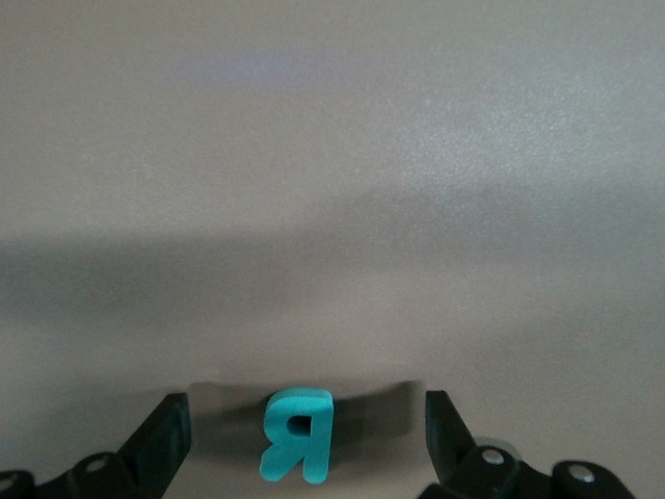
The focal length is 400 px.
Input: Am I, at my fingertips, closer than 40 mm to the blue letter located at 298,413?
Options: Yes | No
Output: Yes
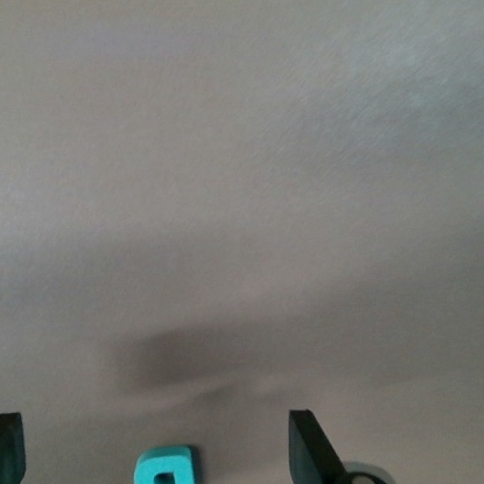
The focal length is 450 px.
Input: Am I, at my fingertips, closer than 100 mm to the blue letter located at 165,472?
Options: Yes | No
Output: Yes
